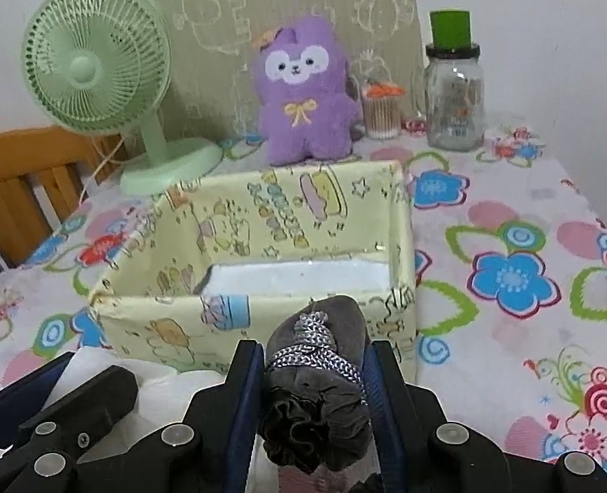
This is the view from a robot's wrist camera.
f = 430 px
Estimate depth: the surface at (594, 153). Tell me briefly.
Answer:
Estimated at 0.626 metres.
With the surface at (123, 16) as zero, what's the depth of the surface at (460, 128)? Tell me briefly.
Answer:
Depth difference is 0.088 metres.
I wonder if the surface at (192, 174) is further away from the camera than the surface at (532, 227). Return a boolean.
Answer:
true
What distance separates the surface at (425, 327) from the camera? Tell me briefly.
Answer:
0.305 metres, roughly.
